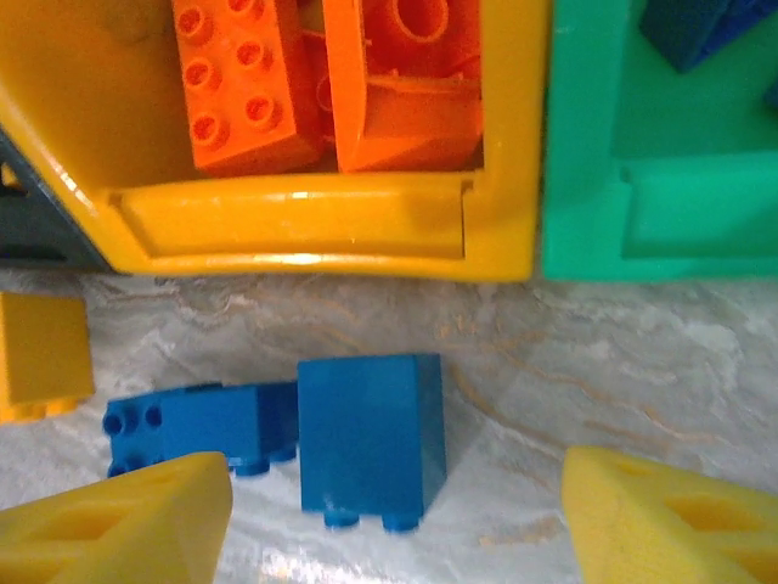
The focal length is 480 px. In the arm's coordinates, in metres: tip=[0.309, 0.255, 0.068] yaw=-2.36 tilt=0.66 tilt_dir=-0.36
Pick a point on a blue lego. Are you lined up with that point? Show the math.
Blue lego: at (371, 410)
Going straight down, the gripper lands at: (421, 454)
Offset right in the image ≈ -0.012 m
Offset up in the image ≈ 0.011 m
Image right, in the arm's axes = (cos(yaw), sin(yaw)) = (cos(-2.36), sin(-2.36)) = (-0.710, -0.704)
Image up, in the arm's axes = (-sin(yaw), cos(yaw)) = (0.704, -0.710)
Move = offset right × image right + offset up × image up = -0.012 × (-0.710, -0.704) + 0.011 × (0.704, -0.710) = (0.016, 0.001) m
Target = tip + move = (0.309, 0.255) + (0.016, 0.001) = (0.325, 0.256) m
Distance to move = √(0.016² + 0.001²) = 0.016 m
Lined up (within 0.02 m)? 0.016 < 0.02, so yes
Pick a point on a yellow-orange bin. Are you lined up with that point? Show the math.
Yellow-orange bin: at (92, 110)
Going straight down, the gripper lands at: (421, 454)
Offset right in the image ≈ -0.077 m
Offset up in the image ≈ 0.087 m
Image right, in the arm's axes = (cos(yaw), sin(yaw)) = (cos(-2.36), sin(-2.36)) = (-0.710, -0.704)
Image up, in the arm's axes = (-sin(yaw), cos(yaw)) = (0.704, -0.710)
Move = offset right × image right + offset up × image up = -0.077 × (-0.710, -0.704) + 0.087 × (0.704, -0.710) = (0.116, -0.008) m
Target = tip + move = (0.309, 0.255) + (0.116, -0.008) = (0.425, 0.247) m
Distance to move = √(0.116² + (-0.008)²) = 0.116 m
Lined up (within 0.02 m)? 0.116 ≥ 0.02, so no
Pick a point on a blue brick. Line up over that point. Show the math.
Blue brick: at (247, 422)
Going straight down, the gripper lands at: (421, 454)
Offset right in the image ≈ -0.047 m
Offset up in the image ≈ 0.007 m
Image right, in the arm's axes = (cos(yaw), sin(yaw)) = (cos(-2.36), sin(-2.36)) = (-0.710, -0.704)
Image up, in the arm's axes = (-sin(yaw), cos(yaw)) = (0.704, -0.710)
Move = offset right × image right + offset up × image up = -0.047 × (-0.710, -0.704) + 0.007 × (0.704, -0.710) = (0.038, 0.028) m
Target = tip + move = (0.309, 0.255) + (0.038, 0.028) = (0.347, 0.283) m
Distance to move = √(0.038² + 0.028²) = 0.047 m
Already lined up (within 0.02 m)? 0.047 ≥ 0.02, so no
